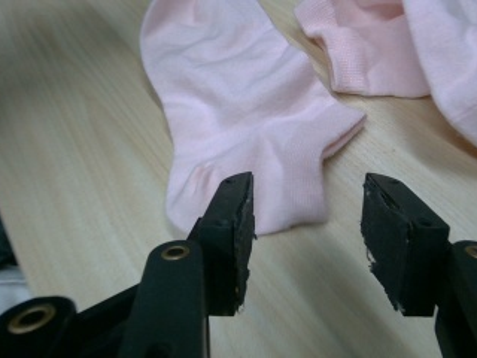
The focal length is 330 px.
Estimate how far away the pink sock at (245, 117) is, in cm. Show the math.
Actual size ≈ 10.0 cm
Opposite edges: (167, 117), (362, 117)
Size in the image = 362 - 167 = 195 px
Depth = focal length × actual size / size in the image = 330 × 10.0 / 195 = 16.9 cm
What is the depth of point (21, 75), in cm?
20.9
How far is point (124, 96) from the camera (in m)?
0.19
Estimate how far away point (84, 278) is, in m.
0.14
